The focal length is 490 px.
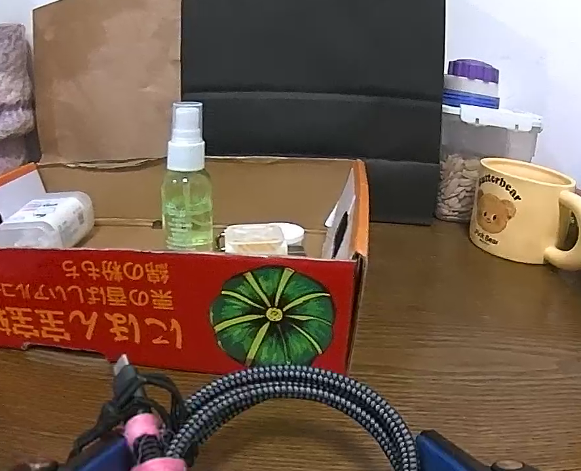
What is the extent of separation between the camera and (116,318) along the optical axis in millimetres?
237

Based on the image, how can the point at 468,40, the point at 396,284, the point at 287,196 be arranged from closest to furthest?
the point at 396,284, the point at 287,196, the point at 468,40

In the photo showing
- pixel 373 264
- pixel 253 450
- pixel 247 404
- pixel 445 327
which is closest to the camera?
pixel 247 404

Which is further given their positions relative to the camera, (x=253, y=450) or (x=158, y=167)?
(x=158, y=167)

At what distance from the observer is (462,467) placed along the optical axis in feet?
0.32

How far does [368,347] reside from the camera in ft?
0.89

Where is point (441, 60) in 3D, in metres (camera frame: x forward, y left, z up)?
(0.428, -0.142, 0.171)

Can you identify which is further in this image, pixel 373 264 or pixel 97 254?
pixel 373 264

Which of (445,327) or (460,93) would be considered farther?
(460,93)

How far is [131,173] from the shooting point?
44.8cm

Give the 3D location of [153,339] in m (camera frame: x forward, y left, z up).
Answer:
(0.239, 0.070, -0.052)

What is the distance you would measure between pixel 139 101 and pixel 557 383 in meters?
0.48

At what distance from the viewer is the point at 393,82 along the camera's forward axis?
1.450 ft

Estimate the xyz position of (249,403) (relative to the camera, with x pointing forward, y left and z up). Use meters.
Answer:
(0.147, 0.013, -0.053)

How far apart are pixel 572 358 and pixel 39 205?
43.3cm

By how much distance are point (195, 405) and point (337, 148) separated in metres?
0.36

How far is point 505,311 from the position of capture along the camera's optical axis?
0.32 metres

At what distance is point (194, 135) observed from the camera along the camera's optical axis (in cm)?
28.1

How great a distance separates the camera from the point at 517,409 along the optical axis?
0.715ft

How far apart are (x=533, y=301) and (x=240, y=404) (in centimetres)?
27.2

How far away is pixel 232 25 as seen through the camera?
1.446ft

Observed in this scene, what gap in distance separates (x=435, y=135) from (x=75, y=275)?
0.35 metres

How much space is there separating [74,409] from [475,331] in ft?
0.79
